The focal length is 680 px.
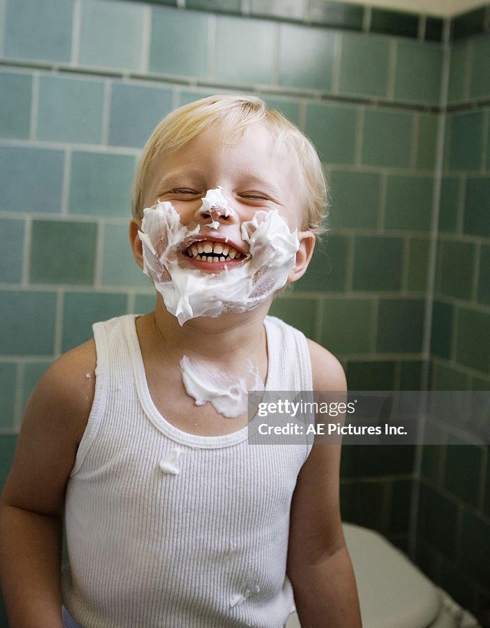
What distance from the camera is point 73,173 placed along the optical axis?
126 centimetres

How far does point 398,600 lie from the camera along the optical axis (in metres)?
1.11

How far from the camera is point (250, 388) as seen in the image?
2.78 ft

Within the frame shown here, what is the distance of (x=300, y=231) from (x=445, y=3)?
2.88 feet

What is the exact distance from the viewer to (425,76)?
1.45 m

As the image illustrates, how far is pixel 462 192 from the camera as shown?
1.42m

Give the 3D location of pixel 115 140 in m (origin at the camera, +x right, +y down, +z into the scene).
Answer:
(-0.24, -0.33, 1.28)

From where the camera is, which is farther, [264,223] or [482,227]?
[482,227]

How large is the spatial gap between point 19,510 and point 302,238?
1.57 feet

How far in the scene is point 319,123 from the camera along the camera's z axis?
54.6 inches

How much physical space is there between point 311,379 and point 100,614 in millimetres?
374

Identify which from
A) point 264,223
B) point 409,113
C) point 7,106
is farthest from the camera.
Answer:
point 409,113

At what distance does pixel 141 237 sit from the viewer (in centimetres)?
77

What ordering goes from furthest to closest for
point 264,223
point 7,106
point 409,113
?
point 409,113 > point 7,106 > point 264,223

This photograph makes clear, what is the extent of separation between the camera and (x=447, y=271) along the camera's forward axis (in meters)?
1.47

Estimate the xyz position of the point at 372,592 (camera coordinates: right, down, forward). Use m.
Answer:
(0.21, 0.46, 1.14)

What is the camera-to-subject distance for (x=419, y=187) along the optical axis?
1.48 meters

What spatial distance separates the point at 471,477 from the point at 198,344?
81cm

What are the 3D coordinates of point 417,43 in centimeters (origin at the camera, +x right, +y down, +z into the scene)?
(37, -58, 144)

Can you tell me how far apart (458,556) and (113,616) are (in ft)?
2.92

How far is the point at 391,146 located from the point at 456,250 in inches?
10.3

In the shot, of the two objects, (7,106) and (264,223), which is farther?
(7,106)

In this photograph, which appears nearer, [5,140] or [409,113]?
[5,140]
